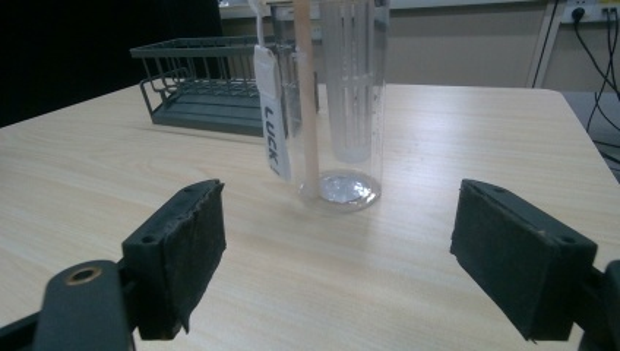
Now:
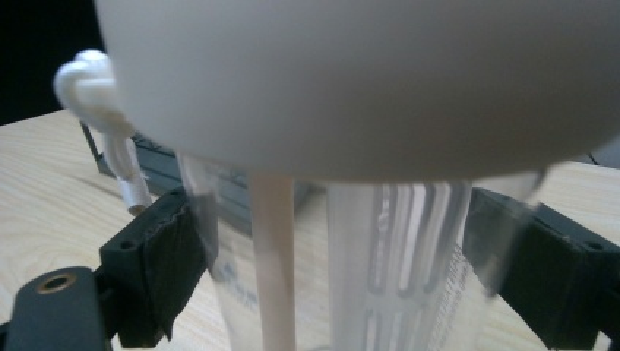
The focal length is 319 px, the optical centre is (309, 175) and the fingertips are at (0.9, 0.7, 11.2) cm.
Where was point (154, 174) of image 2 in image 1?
[196, 116]
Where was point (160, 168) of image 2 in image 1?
[199, 112]
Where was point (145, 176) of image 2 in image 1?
[190, 117]
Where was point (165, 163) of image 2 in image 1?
[203, 108]
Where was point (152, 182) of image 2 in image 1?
[197, 119]
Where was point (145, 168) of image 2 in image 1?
[189, 113]
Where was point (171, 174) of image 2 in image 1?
[209, 113]
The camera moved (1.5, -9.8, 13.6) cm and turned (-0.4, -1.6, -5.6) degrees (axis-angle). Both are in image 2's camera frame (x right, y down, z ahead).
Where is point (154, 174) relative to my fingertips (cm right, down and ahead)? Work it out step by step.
In image 1: (196, 116)
Lens distortion: small
With the camera's turn undone = (196, 116) rotated by (0.4, 1.6, 5.6) degrees = (212, 104)
Parallax in y = 104 - 174 = -70 px
Pixels from centre = 104 - 175 = -71 px
Depth = (focal length * move down - pixels from centre * move ahead) / parallax = (319 * (-9.8) - (-71) * 13.6) / (-70) = (-3126.2 - (-965.6)) / (-70) = -2160.6 / (-70) = 30.9 cm
Right of the camera = (x - centre x) * depth / focal length = (154 - 309) * 30.9 / 319 = -15.0 cm
Down from the camera = (y - centre y) * depth / focal length = (174 - 175) * 30.9 / 319 = -0.1 cm
Offset = (right, down, depth) - fingertips = (-15.0, -0.1, 30.9) - (0.9, 0.7, 11.2) = (-15.9, -0.8, 19.7) cm
Between the fingers? no
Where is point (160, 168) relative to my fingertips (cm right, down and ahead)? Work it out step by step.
In image 1: (199, 112)
Lens distortion: small
With the camera's turn undone = (199, 112) rotated by (0.4, 1.6, 5.6) degrees = (215, 100)
Parallax in y = 100 - 168 = -68 px
Pixels from centre = 100 - 175 = -75 px
Depth = (focal length * move down - pixels from centre * move ahead) / parallax = (319 * (-9.8) - (-75) * 13.6) / (-68) = (-3126.2 - (-1020)) / (-68) = -2106.2 / (-68) = 31.0 cm
Right of the camera = (x - centre x) * depth / focal length = (160 - 309) * 31.0 / 319 = -14.5 cm
Down from the camera = (y - centre y) * depth / focal length = (168 - 175) * 31.0 / 319 = -0.7 cm
Offset = (right, down, depth) - fingertips = (-14.5, -0.7, 31.0) - (0.9, 0.7, 11.2) = (-15.4, -1.4, 19.8) cm
Between the fingers? no
